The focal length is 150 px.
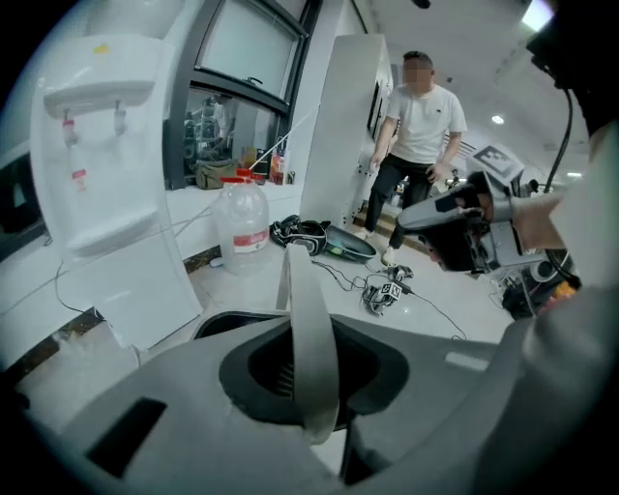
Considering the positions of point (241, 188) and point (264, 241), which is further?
point (264, 241)

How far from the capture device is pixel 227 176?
2.480ft

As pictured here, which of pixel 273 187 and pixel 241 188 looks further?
pixel 273 187

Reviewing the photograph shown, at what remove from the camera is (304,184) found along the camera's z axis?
1.276m

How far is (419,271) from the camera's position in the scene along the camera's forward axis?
1.136 metres

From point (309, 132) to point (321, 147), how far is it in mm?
172

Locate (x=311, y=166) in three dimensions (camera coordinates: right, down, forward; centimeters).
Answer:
(1.4, -66.8, 118.2)

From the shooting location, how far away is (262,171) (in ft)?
3.087

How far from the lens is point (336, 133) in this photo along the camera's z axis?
98.2 centimetres

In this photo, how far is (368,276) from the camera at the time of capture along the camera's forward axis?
949 millimetres

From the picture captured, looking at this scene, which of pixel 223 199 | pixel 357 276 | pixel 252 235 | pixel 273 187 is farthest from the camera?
pixel 273 187

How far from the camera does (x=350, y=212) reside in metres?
1.402

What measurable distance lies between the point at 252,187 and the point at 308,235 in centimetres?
47.2

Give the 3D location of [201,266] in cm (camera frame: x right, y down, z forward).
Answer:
(-60.9, 12.8, 70.6)

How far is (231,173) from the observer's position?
77.6cm

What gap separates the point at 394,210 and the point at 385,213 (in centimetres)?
29.4

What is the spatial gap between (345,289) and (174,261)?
2.588 ft

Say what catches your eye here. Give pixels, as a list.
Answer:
- handle [308, 310]
- big water bottle [242, 227]
- white water dispenser [105, 163]
